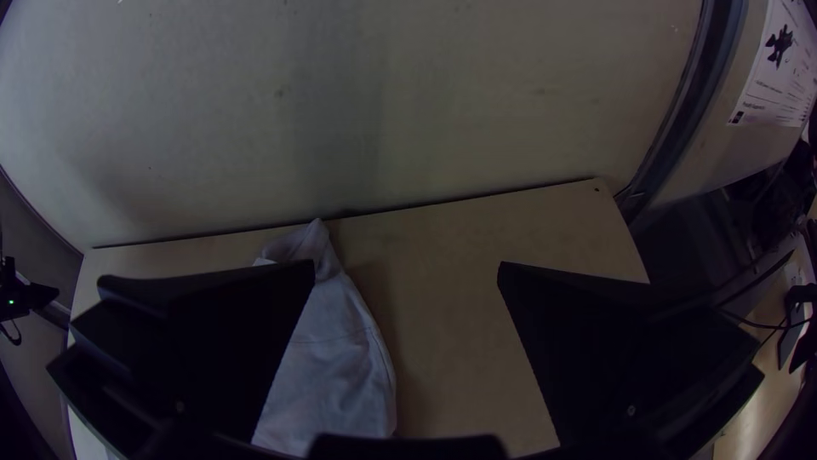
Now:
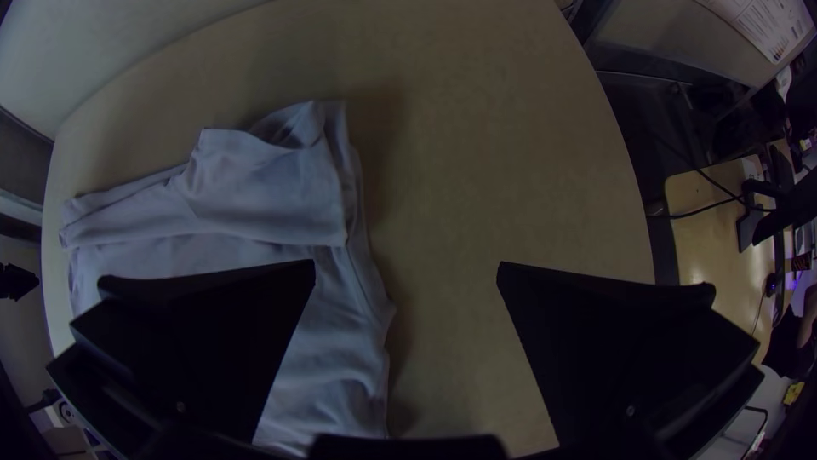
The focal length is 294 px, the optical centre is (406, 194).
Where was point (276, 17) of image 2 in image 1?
[308, 254]
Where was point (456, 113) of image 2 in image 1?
[512, 409]
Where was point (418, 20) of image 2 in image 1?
[474, 284]
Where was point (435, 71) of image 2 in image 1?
[493, 361]
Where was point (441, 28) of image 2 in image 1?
[500, 295]
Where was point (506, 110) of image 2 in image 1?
hidden
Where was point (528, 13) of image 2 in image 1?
[595, 244]
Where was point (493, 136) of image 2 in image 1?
[545, 425]
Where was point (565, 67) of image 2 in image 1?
hidden
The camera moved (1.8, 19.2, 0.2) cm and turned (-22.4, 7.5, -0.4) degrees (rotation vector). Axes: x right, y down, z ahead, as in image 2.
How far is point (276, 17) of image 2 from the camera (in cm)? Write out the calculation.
Same point in image 1: (308, 254)
Lens distortion: too large to triangulate
Depth by eye ≈ 33.2 cm
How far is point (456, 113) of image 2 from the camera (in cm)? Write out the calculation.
Same point in image 1: (512, 409)
Lens distortion: too large to triangulate
Depth by eye ≈ 28.8 cm
